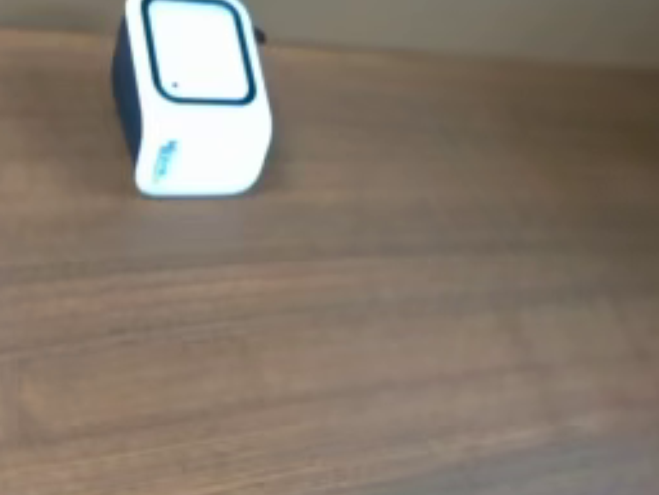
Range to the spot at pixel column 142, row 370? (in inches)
~17.9 inches
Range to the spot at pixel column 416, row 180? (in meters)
~0.656 meters
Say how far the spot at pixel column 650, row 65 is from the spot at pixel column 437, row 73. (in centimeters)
~31.4 centimeters
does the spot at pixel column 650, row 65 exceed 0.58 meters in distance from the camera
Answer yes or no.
Yes
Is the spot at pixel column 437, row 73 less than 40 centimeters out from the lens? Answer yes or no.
No
